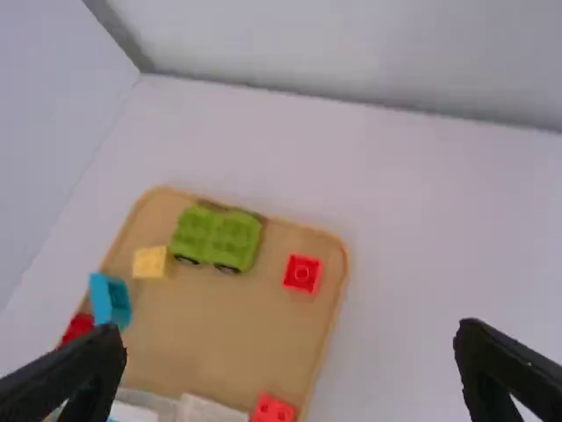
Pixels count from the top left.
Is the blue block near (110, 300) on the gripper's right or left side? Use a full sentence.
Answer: Horizontally, the blue block near (110, 300) is offset from the gripper to the left.
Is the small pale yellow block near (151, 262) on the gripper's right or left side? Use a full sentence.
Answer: Horizontally, the small pale yellow block near (151, 262) is offset from the gripper to the left.
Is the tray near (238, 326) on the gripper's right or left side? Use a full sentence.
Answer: Horizontally, the tray near (238, 326) is offset from the gripper to the left.
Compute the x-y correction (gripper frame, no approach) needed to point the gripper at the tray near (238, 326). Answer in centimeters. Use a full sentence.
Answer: To center the tray near (238, 326) on the tool axis, the gripper moves 5.0 centimeters left and 17.7 centimeters down.
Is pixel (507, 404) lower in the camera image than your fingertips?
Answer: Yes.
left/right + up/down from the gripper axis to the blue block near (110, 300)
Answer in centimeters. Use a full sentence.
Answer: The sideways and vertical offset from the gripper's axis to the blue block near (110, 300) is 18.6 centimeters left and 16.4 centimeters down.
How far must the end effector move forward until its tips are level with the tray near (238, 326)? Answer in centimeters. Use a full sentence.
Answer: The along-axis distance from the fingertips to the tray near (238, 326) works out to 18.7 centimeters.
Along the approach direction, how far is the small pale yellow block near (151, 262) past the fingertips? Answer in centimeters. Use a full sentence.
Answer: Along where the gripper points, the separation between its tips and the small pale yellow block near (151, 262) is 24.0 centimeters.
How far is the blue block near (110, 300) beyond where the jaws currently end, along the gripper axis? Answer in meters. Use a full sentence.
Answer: To be level with the blue block near (110, 300), the gripper must still advance 0.209 meters.
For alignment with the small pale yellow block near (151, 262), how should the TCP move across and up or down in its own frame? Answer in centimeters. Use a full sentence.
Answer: To center the small pale yellow block near (151, 262) on the tool axis, the gripper moves 14.9 centimeters left and 13.7 centimeters down.
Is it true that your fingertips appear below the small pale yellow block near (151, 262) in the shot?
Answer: Yes.
